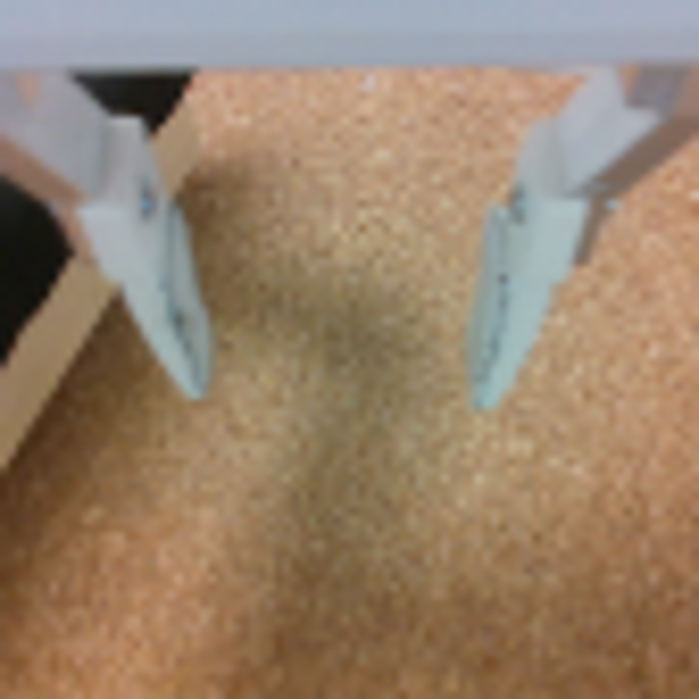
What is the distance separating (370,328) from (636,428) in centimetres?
10.4

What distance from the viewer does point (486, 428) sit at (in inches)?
12.12

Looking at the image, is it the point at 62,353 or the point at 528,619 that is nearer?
the point at 528,619

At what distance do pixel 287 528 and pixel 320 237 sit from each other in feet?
0.427

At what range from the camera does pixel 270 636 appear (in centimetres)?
27.5

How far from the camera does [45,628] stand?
11.22 inches

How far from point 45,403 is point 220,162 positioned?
0.447ft

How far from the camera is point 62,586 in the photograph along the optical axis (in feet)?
0.958

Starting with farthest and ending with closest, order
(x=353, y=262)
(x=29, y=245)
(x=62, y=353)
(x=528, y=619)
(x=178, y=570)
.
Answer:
(x=353, y=262) → (x=62, y=353) → (x=178, y=570) → (x=528, y=619) → (x=29, y=245)

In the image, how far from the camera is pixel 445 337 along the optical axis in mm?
332

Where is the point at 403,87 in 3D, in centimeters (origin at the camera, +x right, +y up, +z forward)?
(2.1, 12.4, 41.3)

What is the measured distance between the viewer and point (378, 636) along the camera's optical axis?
272 millimetres

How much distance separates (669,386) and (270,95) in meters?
0.231

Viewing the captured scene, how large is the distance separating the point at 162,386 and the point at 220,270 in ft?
0.191

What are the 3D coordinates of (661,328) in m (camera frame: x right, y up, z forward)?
(0.111, 0.008, 0.323)

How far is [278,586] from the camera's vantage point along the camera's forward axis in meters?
0.284

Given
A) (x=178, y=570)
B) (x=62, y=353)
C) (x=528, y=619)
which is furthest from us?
(x=62, y=353)

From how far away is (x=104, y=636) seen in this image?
0.281 metres

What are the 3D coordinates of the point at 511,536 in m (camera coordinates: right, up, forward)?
(0.050, -0.061, 0.285)

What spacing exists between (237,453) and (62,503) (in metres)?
0.063

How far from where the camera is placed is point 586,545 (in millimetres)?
282

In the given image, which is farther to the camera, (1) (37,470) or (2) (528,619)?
(1) (37,470)

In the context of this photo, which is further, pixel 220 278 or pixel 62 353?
pixel 220 278
